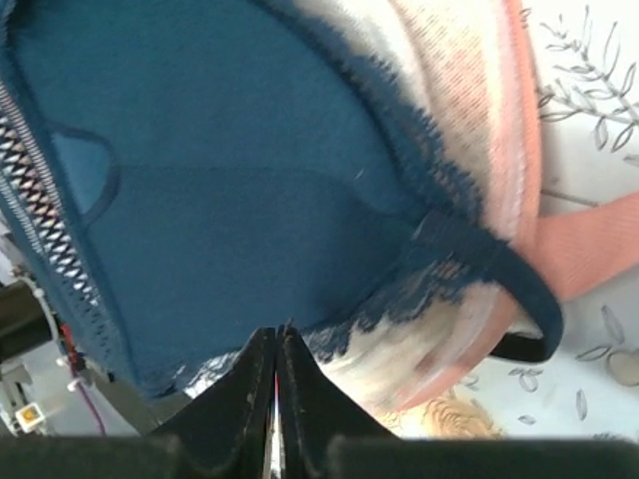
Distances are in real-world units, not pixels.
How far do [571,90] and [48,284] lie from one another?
0.179m

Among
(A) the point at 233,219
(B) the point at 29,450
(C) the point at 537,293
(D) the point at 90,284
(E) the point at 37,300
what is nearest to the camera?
(B) the point at 29,450

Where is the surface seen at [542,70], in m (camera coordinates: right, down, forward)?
(0.048, -0.036, 0.128)

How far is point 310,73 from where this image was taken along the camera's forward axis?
0.433 ft

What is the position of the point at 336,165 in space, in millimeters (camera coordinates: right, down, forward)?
(4, -17, 136)

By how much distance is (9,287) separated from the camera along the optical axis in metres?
0.479

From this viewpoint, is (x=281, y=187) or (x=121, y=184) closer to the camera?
(x=281, y=187)

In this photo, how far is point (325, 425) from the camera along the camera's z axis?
82 millimetres

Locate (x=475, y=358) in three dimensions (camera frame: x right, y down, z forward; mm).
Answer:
(39, 30, 147)

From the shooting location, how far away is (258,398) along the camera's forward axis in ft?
0.327

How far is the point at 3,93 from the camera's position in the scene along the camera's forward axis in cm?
16.8

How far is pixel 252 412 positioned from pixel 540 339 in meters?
0.088

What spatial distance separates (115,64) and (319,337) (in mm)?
94

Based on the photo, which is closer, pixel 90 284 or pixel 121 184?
pixel 121 184

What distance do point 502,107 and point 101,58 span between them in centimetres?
10.5

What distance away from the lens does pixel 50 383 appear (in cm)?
68.1

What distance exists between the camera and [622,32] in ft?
0.377

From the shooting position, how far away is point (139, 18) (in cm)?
14.6

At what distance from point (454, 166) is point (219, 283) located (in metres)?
0.082

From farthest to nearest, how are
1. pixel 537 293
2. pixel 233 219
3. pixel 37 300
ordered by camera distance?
1. pixel 37 300
2. pixel 233 219
3. pixel 537 293

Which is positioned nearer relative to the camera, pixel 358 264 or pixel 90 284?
pixel 358 264

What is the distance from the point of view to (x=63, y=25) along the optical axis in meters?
0.153

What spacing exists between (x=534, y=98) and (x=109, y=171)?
0.405ft
